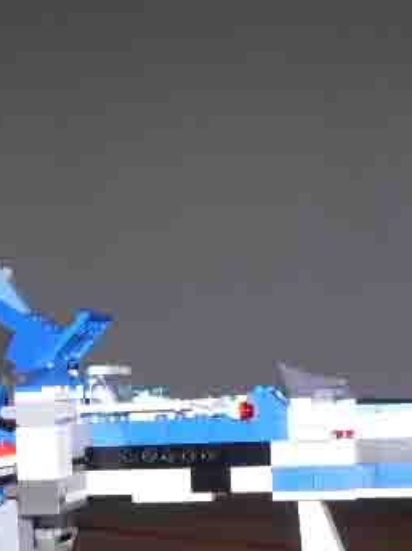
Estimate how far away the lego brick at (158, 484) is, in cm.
41.1
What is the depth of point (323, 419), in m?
0.398
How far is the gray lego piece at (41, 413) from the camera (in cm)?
40.6
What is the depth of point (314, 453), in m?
0.383
